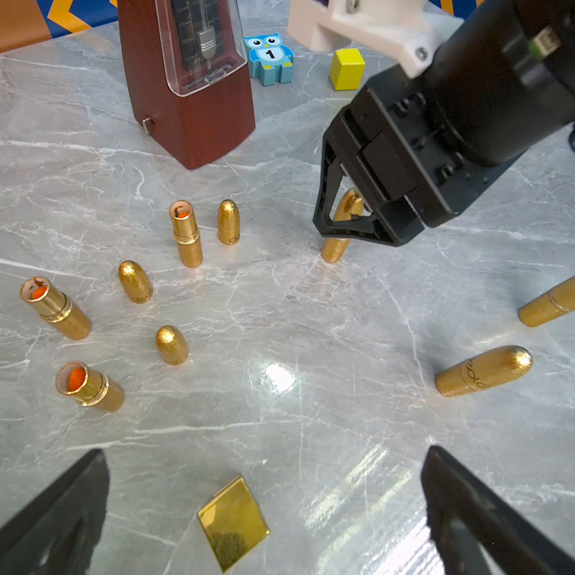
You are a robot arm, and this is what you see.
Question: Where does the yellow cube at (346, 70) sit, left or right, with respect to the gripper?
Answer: Confirmed: right.

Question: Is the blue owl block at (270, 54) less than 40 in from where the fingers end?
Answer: yep

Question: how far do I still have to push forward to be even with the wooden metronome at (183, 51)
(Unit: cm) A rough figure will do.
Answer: Around 24 cm to go.

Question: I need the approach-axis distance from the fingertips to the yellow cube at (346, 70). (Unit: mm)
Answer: Approx. 372 mm.

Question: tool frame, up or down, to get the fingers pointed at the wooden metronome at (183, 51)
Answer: Go up.

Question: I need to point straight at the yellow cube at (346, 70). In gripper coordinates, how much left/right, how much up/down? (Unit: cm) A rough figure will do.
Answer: You'd move 9 cm to the right and 12 cm up.

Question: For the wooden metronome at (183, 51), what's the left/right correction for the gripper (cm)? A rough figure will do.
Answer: I'd say 7 cm to the left.

